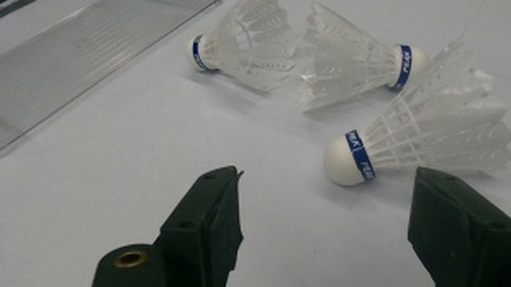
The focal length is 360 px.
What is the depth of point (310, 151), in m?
0.207
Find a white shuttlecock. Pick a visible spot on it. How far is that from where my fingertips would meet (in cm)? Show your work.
Where the fingertips would meet: pixel (325, 205), depth: about 11.2 cm
White shuttlecock: pixel (246, 50), depth: about 25.9 cm
Ahead = object depth - fingertip depth = 25.9 - 11.2 = 14.7 cm
Right of the fingertips: about -4.6 cm
Down from the fingertips: about -10.5 cm
Total distance = sqrt(ahead^2 + right^2 + down^2) = sqrt(14.7^2 + (-4.6)^2 + (-10.5)^2) = 18.6 cm
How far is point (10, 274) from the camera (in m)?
0.182
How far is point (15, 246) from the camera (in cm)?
19.4
